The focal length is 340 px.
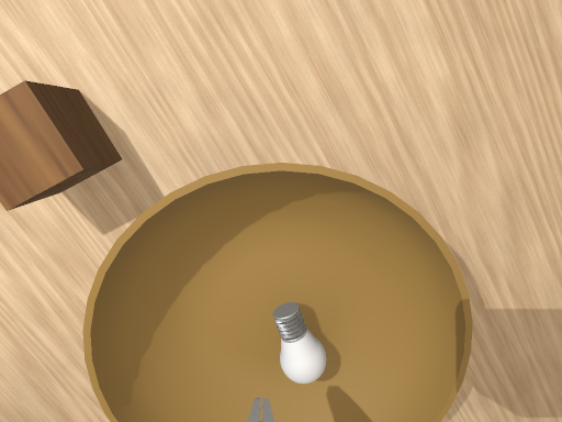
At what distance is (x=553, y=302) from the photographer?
0.190 metres

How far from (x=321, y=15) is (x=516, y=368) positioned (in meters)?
0.221

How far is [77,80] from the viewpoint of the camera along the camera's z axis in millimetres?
153

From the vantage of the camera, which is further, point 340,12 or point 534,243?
point 534,243

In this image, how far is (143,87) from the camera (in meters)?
0.155

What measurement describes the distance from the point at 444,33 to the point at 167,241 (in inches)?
6.12

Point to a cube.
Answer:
(47, 143)

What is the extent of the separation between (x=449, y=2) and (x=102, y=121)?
0.541 ft

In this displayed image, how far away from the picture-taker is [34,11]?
14.6 cm

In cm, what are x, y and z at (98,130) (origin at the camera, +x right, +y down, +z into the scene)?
(-8.2, -3.6, 15.4)

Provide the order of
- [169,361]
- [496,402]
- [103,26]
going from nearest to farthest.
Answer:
1. [103,26]
2. [169,361]
3. [496,402]

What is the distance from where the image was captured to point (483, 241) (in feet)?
0.588

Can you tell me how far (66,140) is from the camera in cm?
12.7

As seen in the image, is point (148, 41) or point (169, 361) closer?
point (148, 41)

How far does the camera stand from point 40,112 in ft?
0.403

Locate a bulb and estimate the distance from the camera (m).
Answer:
(299, 345), 0.164 m

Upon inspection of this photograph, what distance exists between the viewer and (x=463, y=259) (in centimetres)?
18.2

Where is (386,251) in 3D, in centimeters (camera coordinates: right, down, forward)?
(5.0, 1.9, 16.2)

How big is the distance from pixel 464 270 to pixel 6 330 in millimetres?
249

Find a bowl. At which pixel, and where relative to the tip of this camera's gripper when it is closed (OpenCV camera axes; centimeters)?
(255,258), offset (-0.6, -4.7, 4.5)
